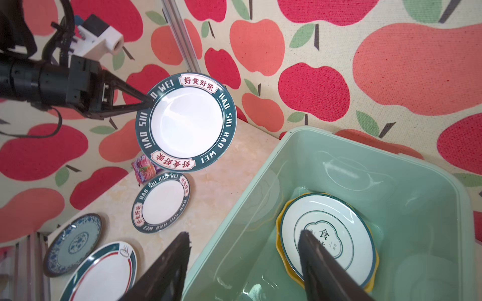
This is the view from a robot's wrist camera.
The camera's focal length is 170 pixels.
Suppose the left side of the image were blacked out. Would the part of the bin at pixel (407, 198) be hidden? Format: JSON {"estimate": "no"}
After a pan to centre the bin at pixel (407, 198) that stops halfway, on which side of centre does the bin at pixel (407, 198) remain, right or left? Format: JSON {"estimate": "right"}
